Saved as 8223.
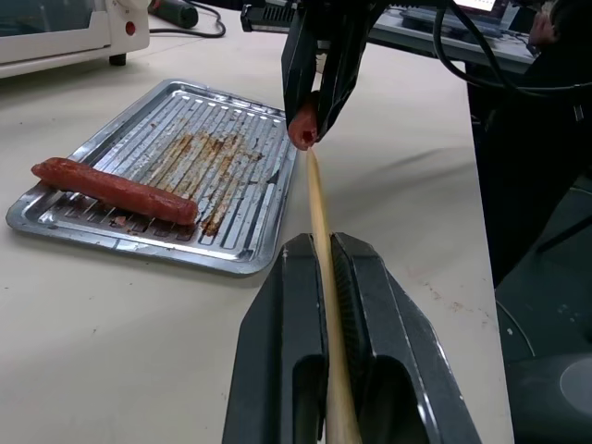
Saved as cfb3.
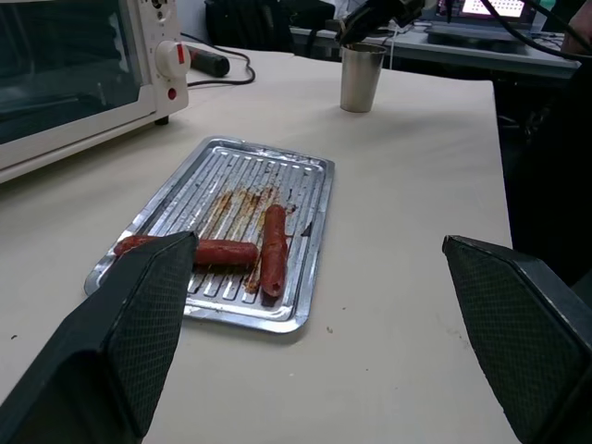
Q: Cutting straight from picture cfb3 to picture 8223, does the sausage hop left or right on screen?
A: left
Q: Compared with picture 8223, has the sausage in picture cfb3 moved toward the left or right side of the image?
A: right
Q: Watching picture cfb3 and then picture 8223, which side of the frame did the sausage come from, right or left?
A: right
